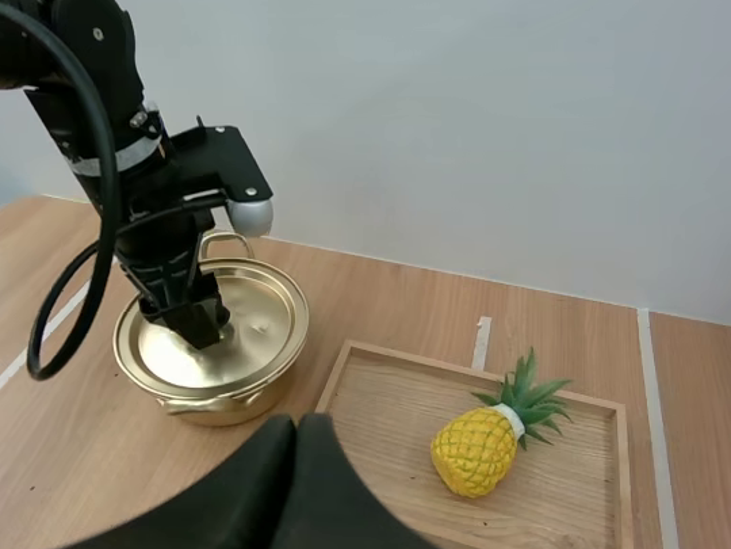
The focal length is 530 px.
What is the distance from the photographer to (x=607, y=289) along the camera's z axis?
0.57 metres

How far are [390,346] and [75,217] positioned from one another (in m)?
0.47

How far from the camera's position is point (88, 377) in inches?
20.07

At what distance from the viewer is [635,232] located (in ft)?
1.69

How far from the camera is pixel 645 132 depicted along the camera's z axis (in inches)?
17.63

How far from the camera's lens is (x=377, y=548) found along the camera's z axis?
5.9 cm

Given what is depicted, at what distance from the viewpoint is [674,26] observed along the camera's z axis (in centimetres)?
39.1

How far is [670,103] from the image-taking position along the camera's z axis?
428 mm

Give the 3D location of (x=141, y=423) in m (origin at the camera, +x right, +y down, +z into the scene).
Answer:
(-0.206, 0.137, 0.472)

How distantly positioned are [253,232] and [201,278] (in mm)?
82

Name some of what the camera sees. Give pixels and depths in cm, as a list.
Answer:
- pot [238,361]: 43.4 cm
- tray [571,521]: 39.8 cm

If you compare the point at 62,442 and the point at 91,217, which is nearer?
the point at 62,442

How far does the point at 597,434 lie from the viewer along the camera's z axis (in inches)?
17.84

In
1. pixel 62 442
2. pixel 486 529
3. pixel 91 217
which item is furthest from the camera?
pixel 91 217

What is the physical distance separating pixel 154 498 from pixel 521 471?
0.30 meters

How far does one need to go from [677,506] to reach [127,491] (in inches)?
17.67

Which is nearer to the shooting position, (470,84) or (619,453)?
(619,453)

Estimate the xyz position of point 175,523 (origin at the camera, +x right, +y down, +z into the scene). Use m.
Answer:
(-0.023, 0.031, 0.063)
